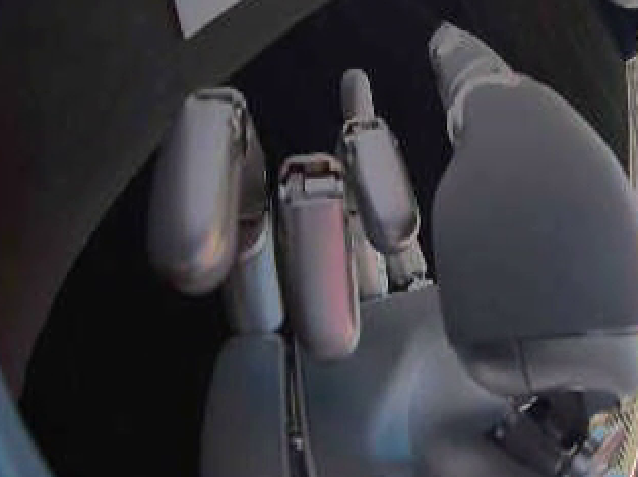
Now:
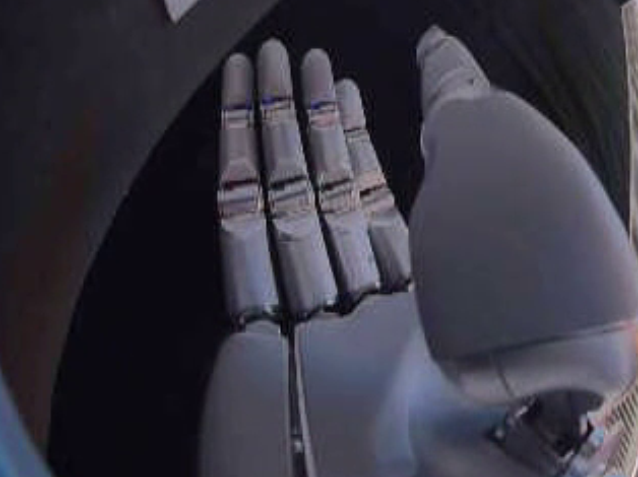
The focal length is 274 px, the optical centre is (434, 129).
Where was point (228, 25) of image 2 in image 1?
[238, 47]
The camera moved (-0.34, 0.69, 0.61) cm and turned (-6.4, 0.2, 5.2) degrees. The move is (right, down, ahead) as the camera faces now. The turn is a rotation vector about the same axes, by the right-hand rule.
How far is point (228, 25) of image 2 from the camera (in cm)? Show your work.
Same point in image 1: (238, 47)
Lens distortion: too large to triangulate
Depth ≈ 19.4 cm
